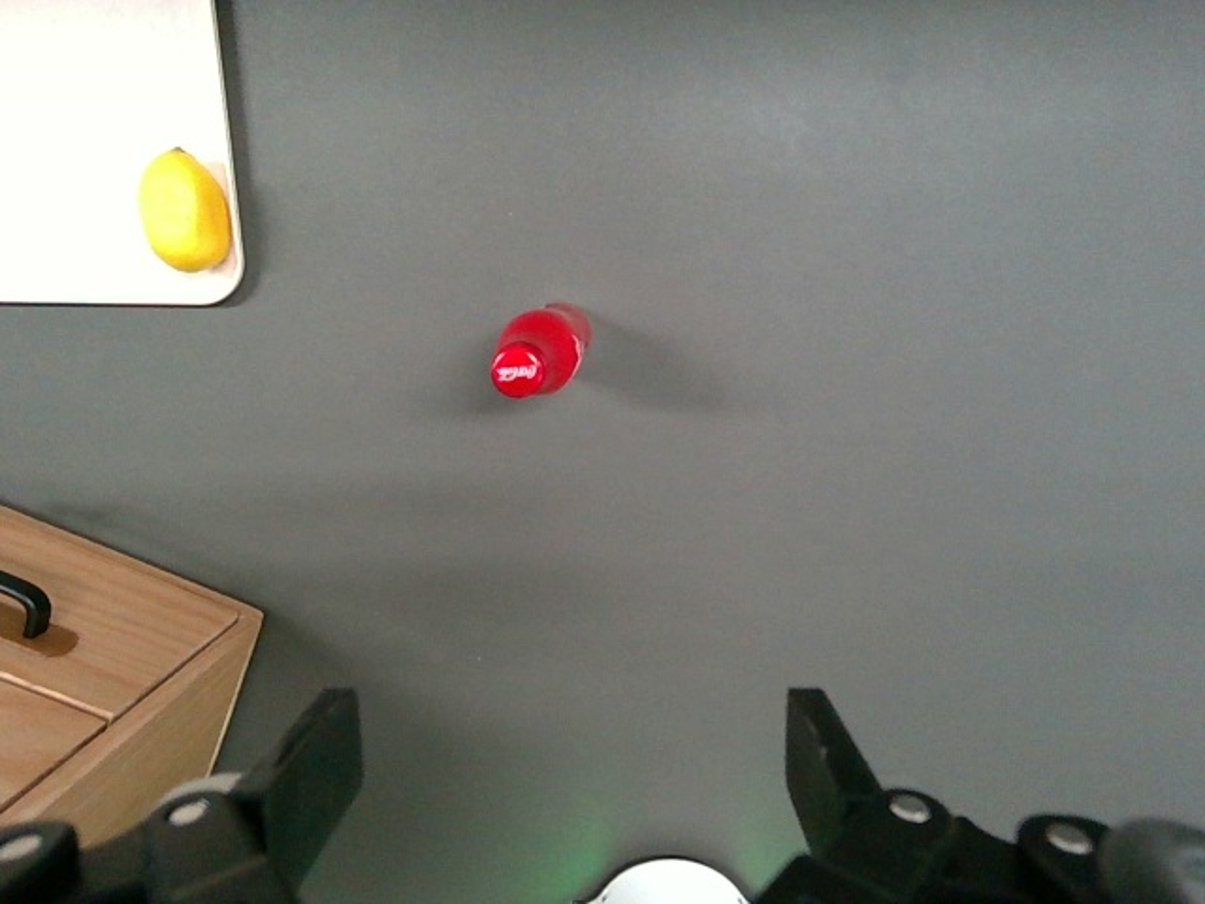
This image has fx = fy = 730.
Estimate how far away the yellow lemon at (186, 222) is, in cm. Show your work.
Real span ≈ 8.1 cm
Edges: (169, 151), (198, 270)
Apparent span = sqrt((198 - 169)^2 + (270 - 151)^2) = 122 px
Distance from the camera = focal length * real span / apparent span = 730 * 8.1 / 122 = 48.5 cm
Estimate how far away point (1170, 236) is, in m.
0.530
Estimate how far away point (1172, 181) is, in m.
0.521
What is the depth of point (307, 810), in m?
0.120
